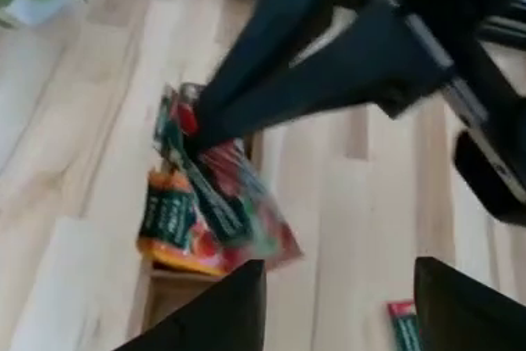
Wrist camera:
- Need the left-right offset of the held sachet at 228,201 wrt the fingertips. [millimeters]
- left: 33 millimeters
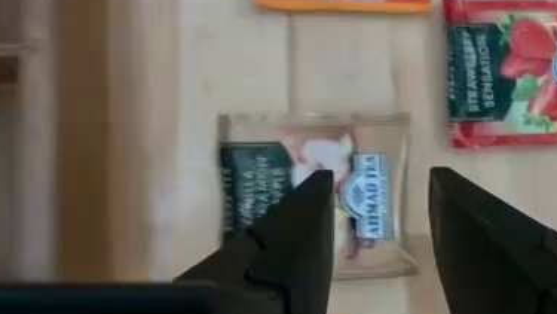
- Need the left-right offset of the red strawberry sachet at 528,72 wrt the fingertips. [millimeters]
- right: 69 millimeters
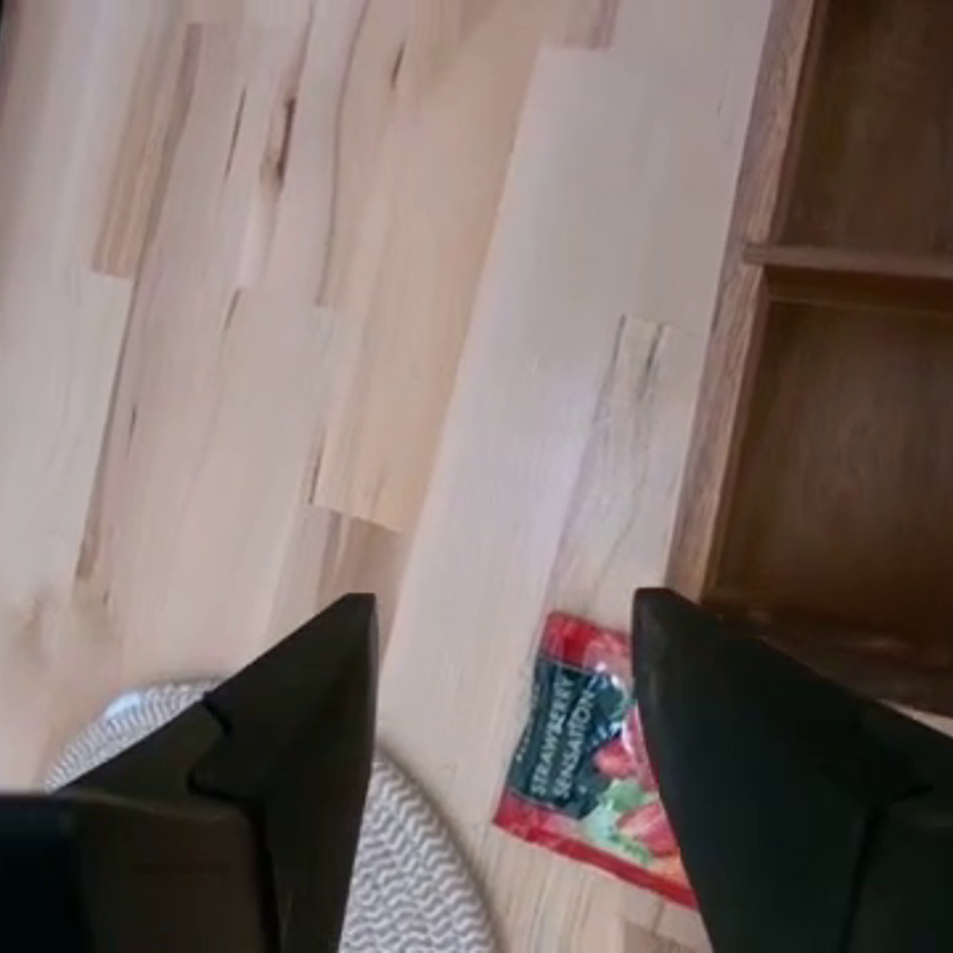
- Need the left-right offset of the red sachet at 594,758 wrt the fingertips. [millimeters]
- right: 34 millimeters
